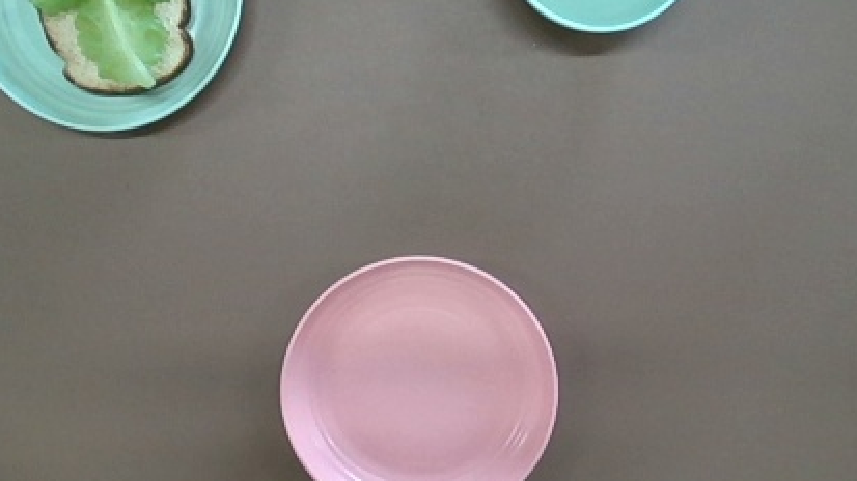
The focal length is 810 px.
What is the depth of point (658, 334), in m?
0.594
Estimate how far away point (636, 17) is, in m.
0.543
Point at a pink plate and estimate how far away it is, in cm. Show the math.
Pixel: (418, 370)
Opposite edges: (281, 391), (557, 391)
Apparent size = 557 − 281 = 276 px
Real size ≈ 19.8 cm
Depth = focal length × real size / apparent size = 810 × 19.8 / 276 = 58.1 cm
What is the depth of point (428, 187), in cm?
58.6
